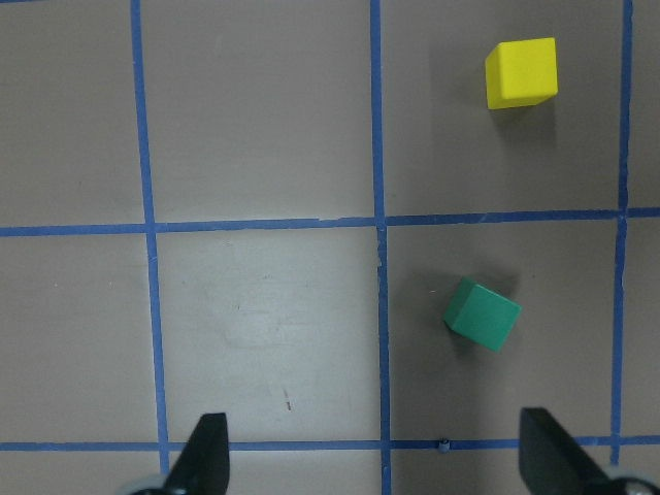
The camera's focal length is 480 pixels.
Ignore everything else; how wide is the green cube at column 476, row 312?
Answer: 6.0 cm
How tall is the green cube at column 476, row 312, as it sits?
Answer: 5.2 cm
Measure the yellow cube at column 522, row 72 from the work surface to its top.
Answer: 5.0 cm
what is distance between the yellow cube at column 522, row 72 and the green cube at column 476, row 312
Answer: 21.9 cm
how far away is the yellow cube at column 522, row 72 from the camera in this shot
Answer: 42.3 cm
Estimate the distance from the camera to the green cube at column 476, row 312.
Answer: 44.3 cm
